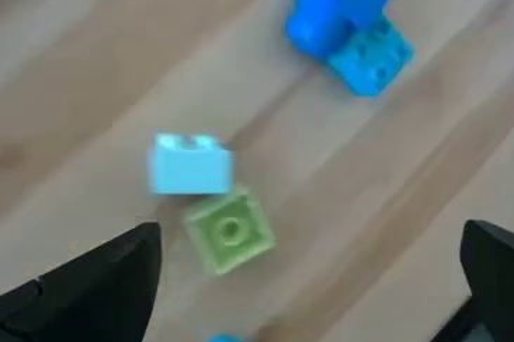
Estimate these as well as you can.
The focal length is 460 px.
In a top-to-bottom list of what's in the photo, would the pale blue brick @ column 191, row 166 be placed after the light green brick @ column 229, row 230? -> No.
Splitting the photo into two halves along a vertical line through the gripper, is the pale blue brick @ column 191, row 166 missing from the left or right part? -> Right.
